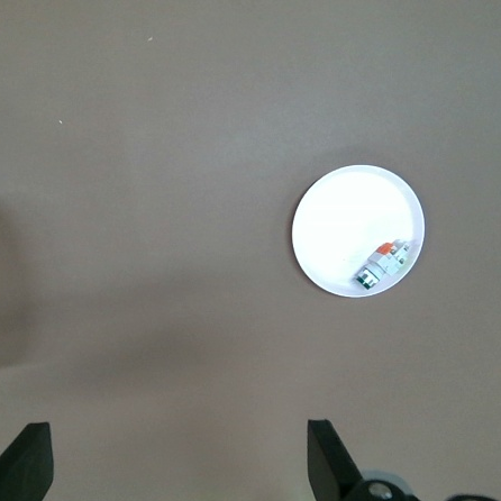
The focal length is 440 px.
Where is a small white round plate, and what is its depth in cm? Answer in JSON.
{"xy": [361, 207], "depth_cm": 61.3}
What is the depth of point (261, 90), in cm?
59.4
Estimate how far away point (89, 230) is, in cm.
62.7
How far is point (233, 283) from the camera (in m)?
0.636
